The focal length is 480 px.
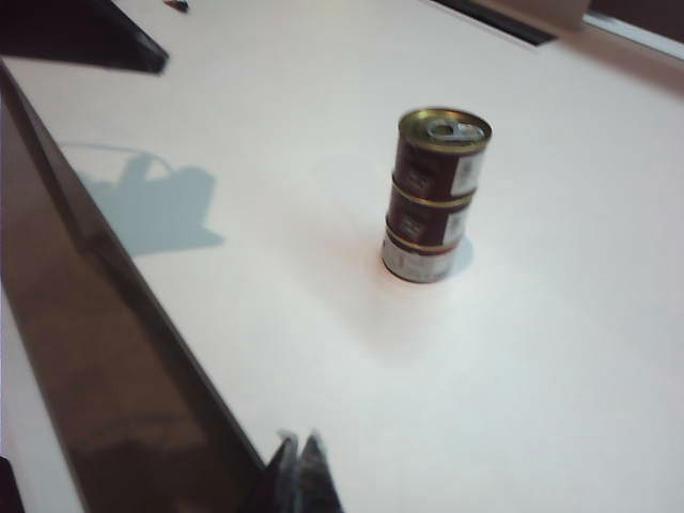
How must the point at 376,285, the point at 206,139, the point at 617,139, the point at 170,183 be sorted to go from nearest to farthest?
the point at 376,285 → the point at 170,183 → the point at 206,139 → the point at 617,139

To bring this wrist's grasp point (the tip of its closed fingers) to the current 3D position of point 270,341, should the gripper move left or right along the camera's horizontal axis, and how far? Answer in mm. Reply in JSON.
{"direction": "left", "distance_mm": 39}

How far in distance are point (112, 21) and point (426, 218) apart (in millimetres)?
195

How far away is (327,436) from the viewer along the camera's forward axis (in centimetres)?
25.9

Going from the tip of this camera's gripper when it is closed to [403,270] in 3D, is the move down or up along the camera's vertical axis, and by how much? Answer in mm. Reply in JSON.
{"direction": "up", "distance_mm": 26}

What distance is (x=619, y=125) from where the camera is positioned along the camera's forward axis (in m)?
0.503

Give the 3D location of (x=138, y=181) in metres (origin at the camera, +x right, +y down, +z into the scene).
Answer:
(-0.172, -0.061, 0.401)

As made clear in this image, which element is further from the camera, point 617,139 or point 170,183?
point 617,139

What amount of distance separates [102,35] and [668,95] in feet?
1.932

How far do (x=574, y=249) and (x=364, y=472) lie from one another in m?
0.235

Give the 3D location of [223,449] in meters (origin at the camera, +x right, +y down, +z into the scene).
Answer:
(-0.066, 0.104, 0.261)

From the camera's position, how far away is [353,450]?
255 millimetres

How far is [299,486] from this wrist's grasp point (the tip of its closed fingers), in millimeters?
15

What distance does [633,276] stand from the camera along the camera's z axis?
1.163 feet

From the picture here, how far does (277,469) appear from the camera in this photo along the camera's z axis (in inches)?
3.33

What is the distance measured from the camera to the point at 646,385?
0.292m

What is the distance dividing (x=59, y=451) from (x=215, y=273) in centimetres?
13.5

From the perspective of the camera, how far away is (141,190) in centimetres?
39.2

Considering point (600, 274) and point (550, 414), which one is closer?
point (550, 414)

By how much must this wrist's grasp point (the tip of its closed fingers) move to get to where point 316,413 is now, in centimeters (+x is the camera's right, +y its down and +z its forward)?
(-0.8, 5.0, 17.3)

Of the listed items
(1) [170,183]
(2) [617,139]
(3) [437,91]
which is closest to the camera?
(1) [170,183]

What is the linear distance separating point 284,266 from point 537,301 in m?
0.176

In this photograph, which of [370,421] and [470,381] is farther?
[470,381]

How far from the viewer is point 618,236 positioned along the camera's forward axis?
384mm

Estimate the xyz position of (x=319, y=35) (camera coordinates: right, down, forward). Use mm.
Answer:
(-37, -281, 626)

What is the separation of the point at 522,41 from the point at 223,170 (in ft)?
1.497

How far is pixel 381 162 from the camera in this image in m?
0.438
